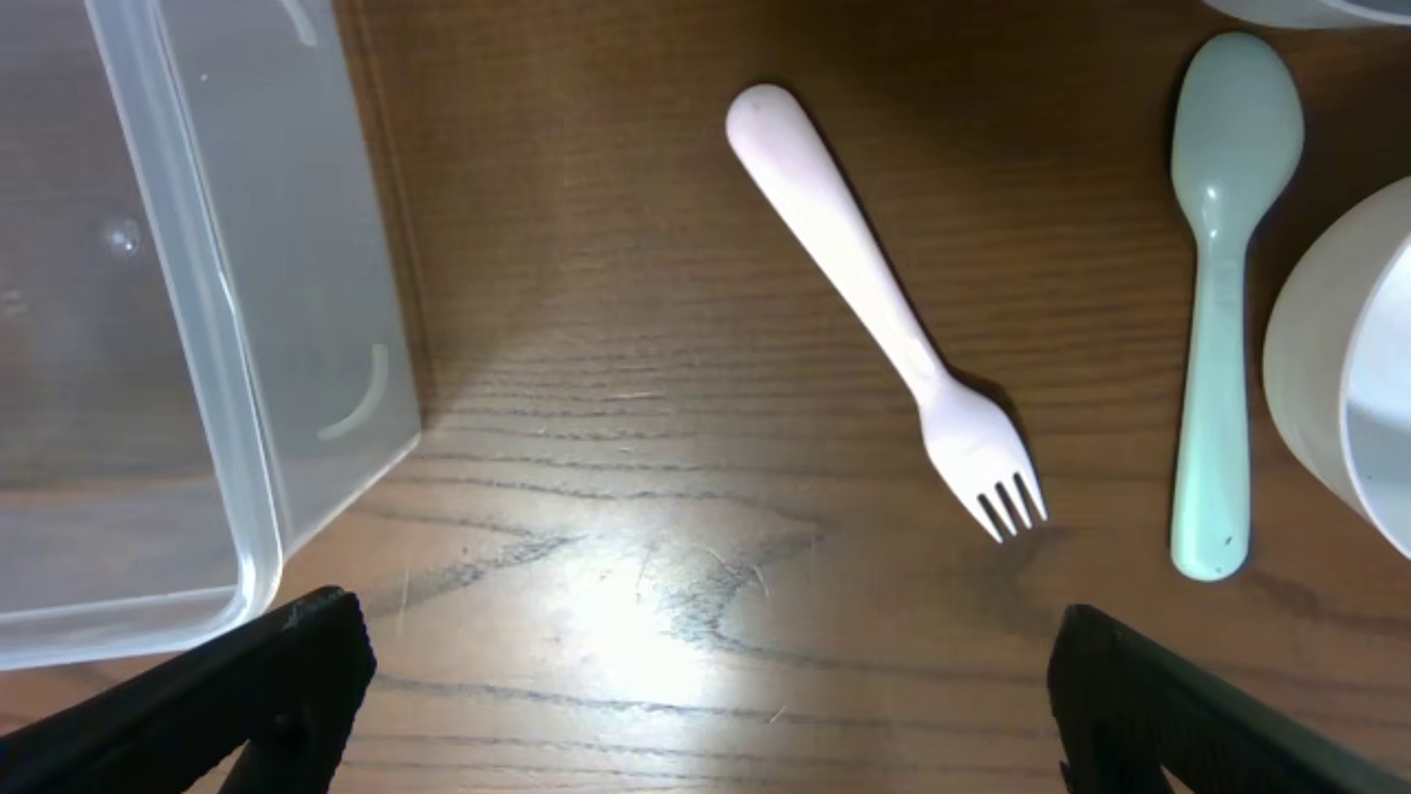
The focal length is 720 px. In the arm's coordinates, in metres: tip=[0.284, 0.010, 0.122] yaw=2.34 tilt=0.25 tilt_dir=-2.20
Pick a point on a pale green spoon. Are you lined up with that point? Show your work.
Pale green spoon: at (1237, 146)
Spot straight below the gripper: (719, 424)
Offset right in the image ≈ 0.140 m
Offset up in the image ≈ 0.083 m
Image right, in the arm's axes = (cos(yaw), sin(yaw)) = (cos(2.34), sin(2.34)) = (-0.696, 0.718)
Image up, in the arm's axes = (-sin(yaw), cos(yaw)) = (-0.718, -0.696)
Move = offset right × image right + offset up × image up = 0.140 × (-0.696, 0.718) + 0.083 × (-0.718, -0.696) = (-0.157, 0.043) m
Goal = tip + move = (0.284, 0.010) + (-0.157, 0.043) = (0.127, 0.053) m
Distance to move = √((-0.157)² + 0.043²) = 0.163 m
Lined up (within 0.02 m)? 0.163 ≥ 0.02, so no
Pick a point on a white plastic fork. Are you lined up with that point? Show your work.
White plastic fork: at (977, 451)
Spot straight below the gripper: (719, 424)
Offset right in the image ≈ 0.079 m
Offset up in the image ≈ -0.005 m
Image right, in the arm's axes = (cos(yaw), sin(yaw)) = (cos(2.34), sin(2.34)) = (-0.696, 0.718)
Image up, in the arm's axes = (-sin(yaw), cos(yaw)) = (-0.718, -0.696)
Move = offset right × image right + offset up × image up = 0.079 × (-0.696, 0.718) + (-0.005) × (-0.718, -0.696) = (-0.051, 0.060) m
Goal = tip + move = (0.284, 0.010) + (-0.051, 0.060) = (0.233, 0.070) m
Distance to move = √((-0.051)² + 0.060²) = 0.079 m
Lined up (within 0.02 m)? 0.079 ≥ 0.02, so no
